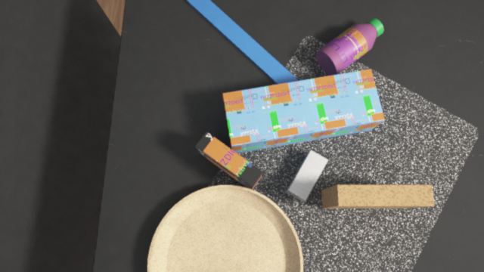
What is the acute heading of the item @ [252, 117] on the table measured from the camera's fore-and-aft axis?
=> About 82°
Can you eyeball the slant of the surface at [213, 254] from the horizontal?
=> About 0°
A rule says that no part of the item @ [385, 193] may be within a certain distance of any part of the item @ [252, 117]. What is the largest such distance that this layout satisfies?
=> About 8 centimeters
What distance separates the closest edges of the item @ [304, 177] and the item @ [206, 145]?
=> About 4 centimeters
